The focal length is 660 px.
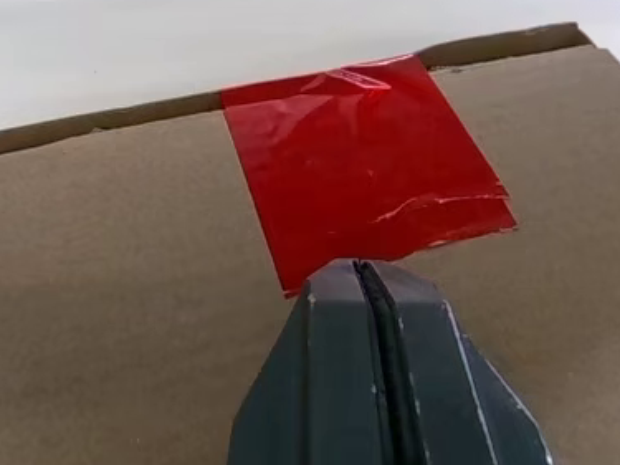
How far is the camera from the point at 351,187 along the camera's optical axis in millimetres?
121

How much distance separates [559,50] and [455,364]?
10.6cm

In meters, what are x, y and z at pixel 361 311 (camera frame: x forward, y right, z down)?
(0.074, 0.006, 0.009)

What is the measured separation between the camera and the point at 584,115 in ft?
0.441

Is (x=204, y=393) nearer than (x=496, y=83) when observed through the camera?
Yes

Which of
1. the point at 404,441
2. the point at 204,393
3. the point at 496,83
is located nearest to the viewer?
the point at 404,441

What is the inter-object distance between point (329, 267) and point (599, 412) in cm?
4.5

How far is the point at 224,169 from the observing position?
0.121 metres

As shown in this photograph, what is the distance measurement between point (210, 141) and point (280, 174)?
0.050ft

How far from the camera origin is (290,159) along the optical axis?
124mm

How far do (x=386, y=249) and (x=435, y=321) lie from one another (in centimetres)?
4.1

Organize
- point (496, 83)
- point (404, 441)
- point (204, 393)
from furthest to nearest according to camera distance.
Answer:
1. point (496, 83)
2. point (204, 393)
3. point (404, 441)

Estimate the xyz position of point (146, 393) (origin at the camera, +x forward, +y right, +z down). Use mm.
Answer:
(94, -24, 23)

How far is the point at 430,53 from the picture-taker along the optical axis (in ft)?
0.479

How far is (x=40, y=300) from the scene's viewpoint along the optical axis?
0.341ft

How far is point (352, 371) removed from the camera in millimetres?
65

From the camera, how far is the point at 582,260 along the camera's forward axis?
0.113 m

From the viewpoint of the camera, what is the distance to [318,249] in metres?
0.112

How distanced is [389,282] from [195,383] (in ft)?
0.108

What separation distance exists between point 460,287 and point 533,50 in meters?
0.071

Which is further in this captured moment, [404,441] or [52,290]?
[52,290]

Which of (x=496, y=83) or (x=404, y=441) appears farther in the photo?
(x=496, y=83)

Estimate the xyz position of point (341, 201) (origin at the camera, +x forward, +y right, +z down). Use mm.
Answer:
(119, 6, -6)
